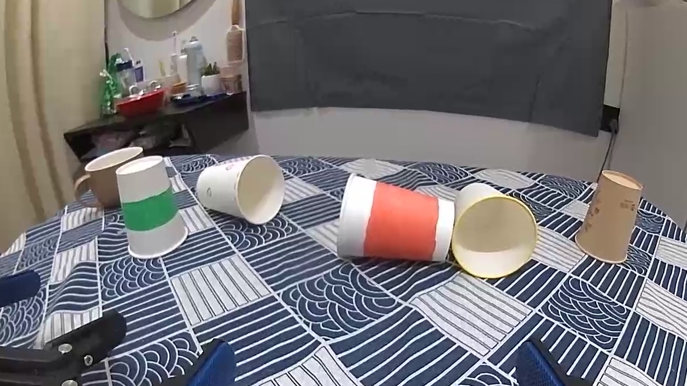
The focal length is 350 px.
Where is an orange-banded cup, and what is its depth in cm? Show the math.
Location: (386, 221)
Edge pixels: (340, 214), (451, 233)
Span in the image = √((451 − 340)² + (233 − 214)²) = 113 px
Physical span ≈ 9.0 cm
Distance = focal length × physical span / span in the image = 350 × 9.0 / 113 = 27.9 cm
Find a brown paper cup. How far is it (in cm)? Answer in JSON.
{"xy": [606, 228], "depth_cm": 30.8}
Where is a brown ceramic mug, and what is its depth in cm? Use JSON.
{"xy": [99, 177], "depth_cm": 37.1}
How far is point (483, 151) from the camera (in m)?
1.031
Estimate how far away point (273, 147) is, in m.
1.133
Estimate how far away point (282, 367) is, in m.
0.208
